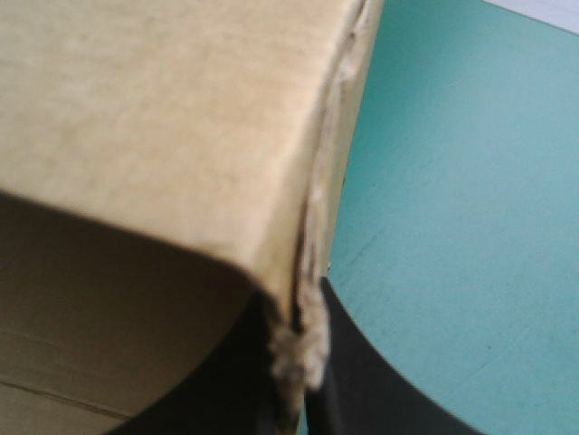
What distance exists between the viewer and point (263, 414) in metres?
0.064

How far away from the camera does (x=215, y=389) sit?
0.071 meters

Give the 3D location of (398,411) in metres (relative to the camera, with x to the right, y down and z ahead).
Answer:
(0.016, 0.031, 0.065)

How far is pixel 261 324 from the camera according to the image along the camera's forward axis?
0.308 feet

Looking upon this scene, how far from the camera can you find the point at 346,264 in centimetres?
22.4

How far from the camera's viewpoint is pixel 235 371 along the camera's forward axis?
0.077m

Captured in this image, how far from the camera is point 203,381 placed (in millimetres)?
74

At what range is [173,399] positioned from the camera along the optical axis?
0.068 metres

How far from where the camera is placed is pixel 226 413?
64mm

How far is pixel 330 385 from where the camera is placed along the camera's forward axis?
0.073 m

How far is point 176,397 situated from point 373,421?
0.029m

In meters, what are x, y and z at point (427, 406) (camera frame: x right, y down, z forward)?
(0.021, 0.031, 0.067)

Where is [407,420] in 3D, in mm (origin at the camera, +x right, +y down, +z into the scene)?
(17, 31, 63)
